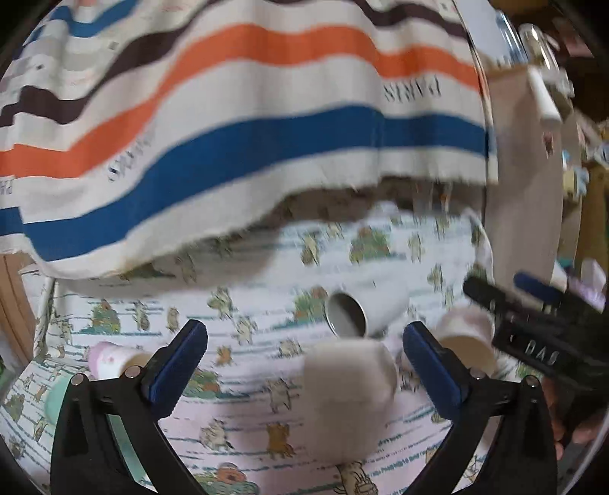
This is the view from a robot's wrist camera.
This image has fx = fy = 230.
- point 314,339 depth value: 335 mm.
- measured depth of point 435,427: 159 mm.
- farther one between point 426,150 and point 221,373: Point 426,150.
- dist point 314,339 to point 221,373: 146 mm.
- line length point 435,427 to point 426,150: 402 mm.
